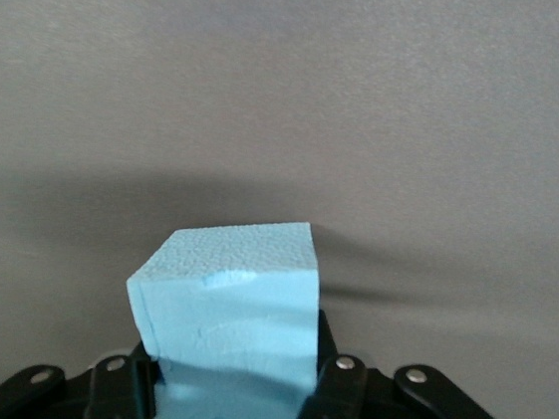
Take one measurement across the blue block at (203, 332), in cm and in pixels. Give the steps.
Physical size ≈ 5.1 cm
Endpoints: (142, 336), (316, 327)
Apparent size = √((316 - 142)² + (336 - 327)²) = 174 px
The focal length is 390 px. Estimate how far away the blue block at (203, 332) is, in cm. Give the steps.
Distance = focal length × physical size / apparent size = 390 × 5.1 / 174 = 11.4 cm
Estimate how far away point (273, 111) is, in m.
0.17
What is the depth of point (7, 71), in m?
0.17
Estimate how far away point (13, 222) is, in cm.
18.2
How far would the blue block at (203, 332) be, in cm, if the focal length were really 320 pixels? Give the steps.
Distance = focal length × physical size / apparent size = 320 × 5.1 / 174 = 9.4 cm
